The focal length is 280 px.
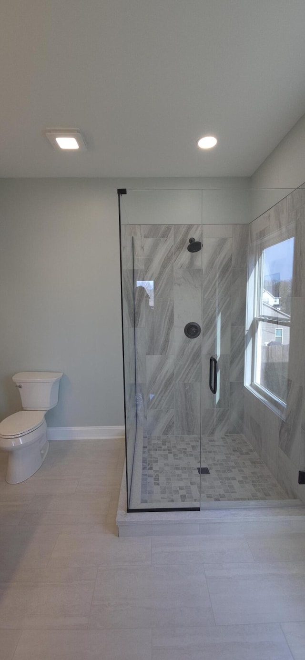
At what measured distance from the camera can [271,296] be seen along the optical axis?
2.11 metres

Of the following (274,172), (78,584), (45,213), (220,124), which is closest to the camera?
(78,584)

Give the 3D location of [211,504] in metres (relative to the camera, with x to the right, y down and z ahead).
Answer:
(0.39, 1.15, 1.83)

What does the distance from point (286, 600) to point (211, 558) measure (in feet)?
1.28

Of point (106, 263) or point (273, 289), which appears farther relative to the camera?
point (106, 263)

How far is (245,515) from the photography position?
1745mm

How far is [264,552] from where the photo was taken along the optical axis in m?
1.61

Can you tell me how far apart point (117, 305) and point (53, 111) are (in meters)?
1.55

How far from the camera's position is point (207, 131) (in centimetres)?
189

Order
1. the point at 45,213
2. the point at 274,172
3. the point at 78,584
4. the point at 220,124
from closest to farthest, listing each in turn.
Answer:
1. the point at 78,584
2. the point at 220,124
3. the point at 274,172
4. the point at 45,213

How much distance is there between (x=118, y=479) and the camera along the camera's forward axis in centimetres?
228

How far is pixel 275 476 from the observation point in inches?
81.5

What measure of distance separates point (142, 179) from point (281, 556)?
302 cm

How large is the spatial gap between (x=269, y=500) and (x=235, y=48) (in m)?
2.56

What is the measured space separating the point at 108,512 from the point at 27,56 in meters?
2.66

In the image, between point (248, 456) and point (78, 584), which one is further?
point (248, 456)

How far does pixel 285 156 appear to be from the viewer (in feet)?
6.57

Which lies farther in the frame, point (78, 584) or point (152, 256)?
point (152, 256)

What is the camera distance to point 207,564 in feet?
5.03

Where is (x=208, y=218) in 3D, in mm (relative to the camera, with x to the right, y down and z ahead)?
(512, -1012, 2512)

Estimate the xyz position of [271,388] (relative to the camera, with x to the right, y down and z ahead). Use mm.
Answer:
(936, 462, 2180)

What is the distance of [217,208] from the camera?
8.09ft

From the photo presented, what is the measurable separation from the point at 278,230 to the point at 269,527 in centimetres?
200
